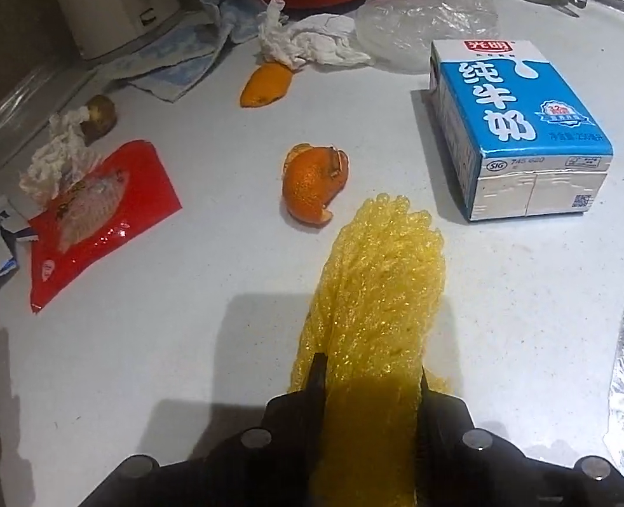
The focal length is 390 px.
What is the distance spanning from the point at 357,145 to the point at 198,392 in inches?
5.92

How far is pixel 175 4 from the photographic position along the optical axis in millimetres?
401

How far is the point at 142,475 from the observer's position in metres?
0.068

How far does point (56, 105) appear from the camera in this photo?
371 mm

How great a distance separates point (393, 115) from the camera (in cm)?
22.1

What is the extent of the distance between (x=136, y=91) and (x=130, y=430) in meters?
0.301

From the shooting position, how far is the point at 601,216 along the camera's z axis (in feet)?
0.507

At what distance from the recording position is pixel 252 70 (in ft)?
0.945

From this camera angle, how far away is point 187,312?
0.568ft

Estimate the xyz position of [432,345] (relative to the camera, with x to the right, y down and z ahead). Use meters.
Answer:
(0.045, 0.035, 0.141)

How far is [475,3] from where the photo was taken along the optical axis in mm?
250

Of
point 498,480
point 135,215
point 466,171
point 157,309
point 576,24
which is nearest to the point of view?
point 498,480

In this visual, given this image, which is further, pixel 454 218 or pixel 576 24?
pixel 576 24

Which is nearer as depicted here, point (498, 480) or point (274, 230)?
point (498, 480)

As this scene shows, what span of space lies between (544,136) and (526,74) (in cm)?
5.2

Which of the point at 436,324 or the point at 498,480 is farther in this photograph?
the point at 436,324

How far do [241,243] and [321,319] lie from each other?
0.074 meters

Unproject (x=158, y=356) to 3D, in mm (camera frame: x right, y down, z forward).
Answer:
(-70, 45, 164)

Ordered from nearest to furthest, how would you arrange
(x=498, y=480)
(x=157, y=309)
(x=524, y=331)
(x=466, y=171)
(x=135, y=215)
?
(x=498, y=480) < (x=524, y=331) < (x=466, y=171) < (x=157, y=309) < (x=135, y=215)

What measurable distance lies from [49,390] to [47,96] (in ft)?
1.414

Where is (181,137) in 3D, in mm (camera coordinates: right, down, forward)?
(-92, -80, 254)

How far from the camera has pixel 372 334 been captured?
11.0 centimetres

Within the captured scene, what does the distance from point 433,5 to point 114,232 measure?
262 millimetres
